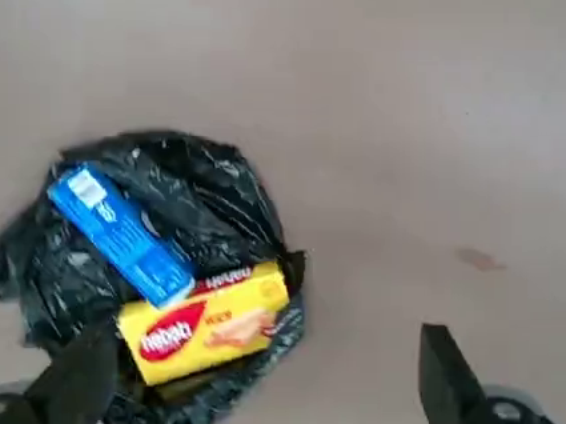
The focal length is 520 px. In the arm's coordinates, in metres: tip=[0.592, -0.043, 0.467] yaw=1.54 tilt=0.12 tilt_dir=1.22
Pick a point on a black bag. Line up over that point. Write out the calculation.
Black bag: at (203, 198)
Going straight down, the gripper lands at: (254, 144)
Error right in the image ≈ -0.059 m
Error up in the image ≈ -0.057 m
Image right, in the arm's axes = (cos(yaw), sin(yaw)) = (cos(1.54), sin(1.54)) = (0.031, 1.000)
Image up, in the arm's axes = (-sin(yaw), cos(yaw)) = (-1.000, 0.031)
Move = error right · image right + error up · image up = -0.059 · (0.031, 1.000) + (-0.057) · (-1.000, 0.031) = (0.055, -0.061) m
Goal = tip + move = (0.592, -0.043) + (0.055, -0.061) = (0.647, -0.104) m
Distance to move = √(0.055² + (-0.061)²) = 0.082 m
Lined up to begin with (within 0.02 m)? 0.082 ≥ 0.02, so no
